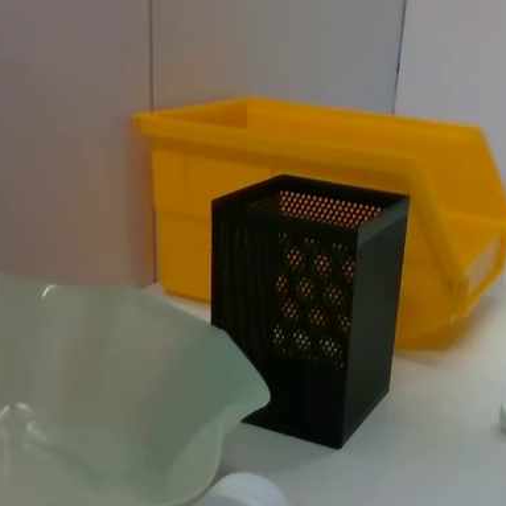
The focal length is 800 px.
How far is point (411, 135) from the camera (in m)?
0.556
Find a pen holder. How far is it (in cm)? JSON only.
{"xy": [307, 251], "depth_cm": 34.7}
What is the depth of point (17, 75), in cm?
42.5
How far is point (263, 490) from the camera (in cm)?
26.8
